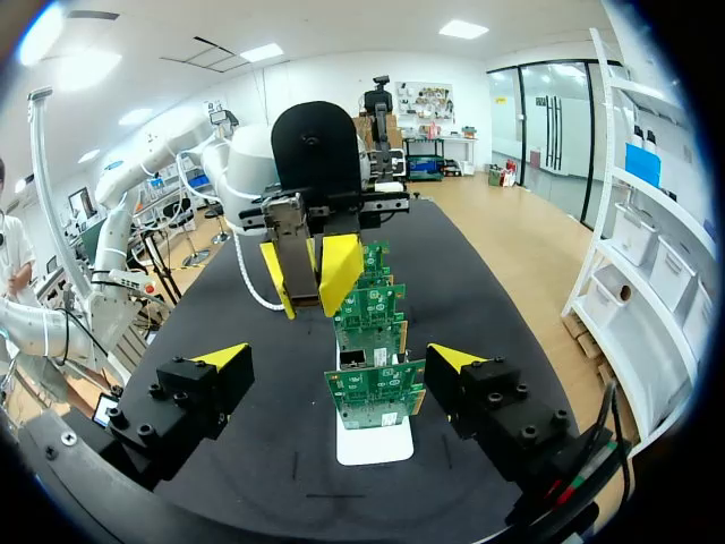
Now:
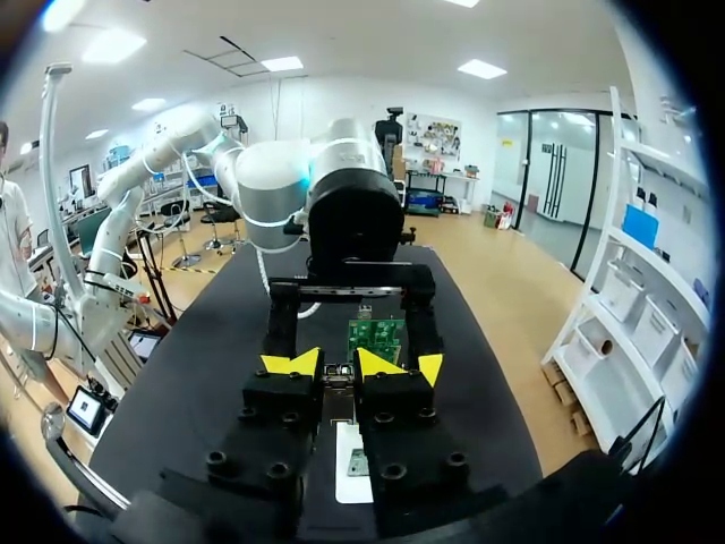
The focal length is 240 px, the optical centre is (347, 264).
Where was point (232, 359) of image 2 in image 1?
[232, 323]
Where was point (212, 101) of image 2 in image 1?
[198, 101]
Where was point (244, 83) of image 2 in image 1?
[227, 78]
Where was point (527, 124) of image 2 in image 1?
[518, 79]
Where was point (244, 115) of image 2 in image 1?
[232, 108]
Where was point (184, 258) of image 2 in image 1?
[193, 256]
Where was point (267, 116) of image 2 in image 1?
[256, 106]
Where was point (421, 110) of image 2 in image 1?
[410, 77]
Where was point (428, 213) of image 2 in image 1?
[431, 178]
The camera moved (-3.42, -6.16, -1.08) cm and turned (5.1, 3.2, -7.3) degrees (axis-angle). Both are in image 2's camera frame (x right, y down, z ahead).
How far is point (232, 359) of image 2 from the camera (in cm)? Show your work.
Same point in image 1: (232, 323)
Lens distortion: too large to triangulate
Depth by eye ≈ 37.4 cm
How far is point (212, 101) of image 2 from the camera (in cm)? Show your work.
Same point in image 1: (198, 101)
Lens distortion: too large to triangulate
Depth by eye ≈ 328.1 cm
